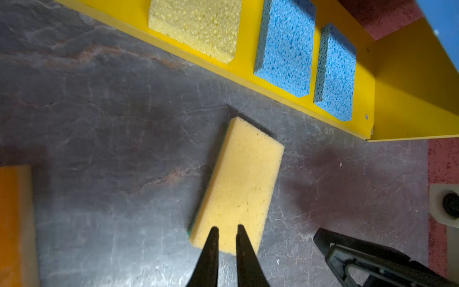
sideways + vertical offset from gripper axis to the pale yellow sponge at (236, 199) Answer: It's 0.8 cm to the right and 2.7 cm down.
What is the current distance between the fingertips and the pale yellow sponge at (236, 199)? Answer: It's 6.0 cm.
